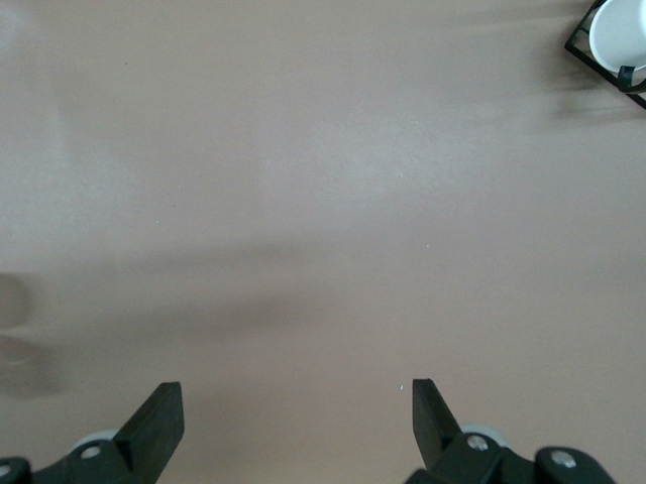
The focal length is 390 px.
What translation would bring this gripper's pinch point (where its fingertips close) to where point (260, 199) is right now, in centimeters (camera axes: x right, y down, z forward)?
(-8.5, -12.5, 41.4)

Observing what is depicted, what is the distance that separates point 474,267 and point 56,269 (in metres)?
0.638

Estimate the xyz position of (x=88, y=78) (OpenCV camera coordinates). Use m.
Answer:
(-0.342, -0.239, 0.558)

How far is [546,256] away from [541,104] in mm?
224

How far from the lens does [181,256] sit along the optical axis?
589 millimetres

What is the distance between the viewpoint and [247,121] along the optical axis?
1.851 feet

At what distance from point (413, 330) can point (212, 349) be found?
0.313m

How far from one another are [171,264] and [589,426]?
27.85 inches

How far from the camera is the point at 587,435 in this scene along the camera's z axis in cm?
62.1

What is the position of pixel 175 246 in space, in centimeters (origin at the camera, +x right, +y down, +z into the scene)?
(-22.7, 0.4, 58.7)

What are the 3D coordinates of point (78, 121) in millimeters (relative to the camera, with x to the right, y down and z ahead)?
(-361, -179, 565)

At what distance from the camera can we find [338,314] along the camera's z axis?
599mm

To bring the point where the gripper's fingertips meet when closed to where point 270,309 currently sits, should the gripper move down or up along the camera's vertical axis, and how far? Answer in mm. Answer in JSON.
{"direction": "down", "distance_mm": 41}

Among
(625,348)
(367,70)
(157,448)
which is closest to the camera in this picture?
(157,448)

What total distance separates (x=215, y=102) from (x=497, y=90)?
0.405 m

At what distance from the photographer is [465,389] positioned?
61.3 centimetres

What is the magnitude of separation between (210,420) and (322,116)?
19.87 inches

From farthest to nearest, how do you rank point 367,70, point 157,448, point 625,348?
1. point 625,348
2. point 367,70
3. point 157,448

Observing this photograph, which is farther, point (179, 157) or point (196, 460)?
point (196, 460)

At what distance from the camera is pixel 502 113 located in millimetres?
561

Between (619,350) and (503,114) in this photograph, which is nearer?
(503,114)

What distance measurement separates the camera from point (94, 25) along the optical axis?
1.799 ft

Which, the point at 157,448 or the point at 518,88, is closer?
the point at 157,448

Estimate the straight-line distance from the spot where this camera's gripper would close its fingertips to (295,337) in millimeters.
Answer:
449

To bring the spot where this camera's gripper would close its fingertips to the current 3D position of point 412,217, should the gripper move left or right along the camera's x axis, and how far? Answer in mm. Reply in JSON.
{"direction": "right", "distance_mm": 139}

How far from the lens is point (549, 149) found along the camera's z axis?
1.859 ft

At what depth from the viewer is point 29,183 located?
1.889 feet
